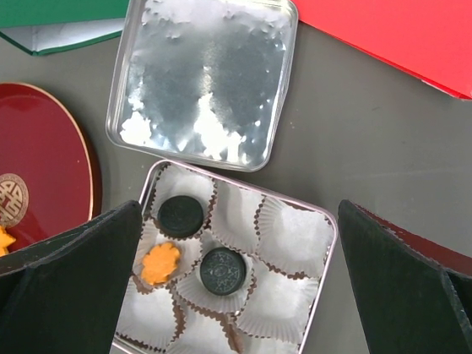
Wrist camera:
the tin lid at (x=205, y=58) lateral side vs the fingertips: Left
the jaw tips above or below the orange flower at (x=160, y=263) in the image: Above
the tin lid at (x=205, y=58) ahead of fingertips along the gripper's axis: 232 mm
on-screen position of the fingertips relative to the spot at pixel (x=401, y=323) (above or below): Above
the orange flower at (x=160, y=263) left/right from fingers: 84 mm to the left
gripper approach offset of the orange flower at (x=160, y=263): 55 mm
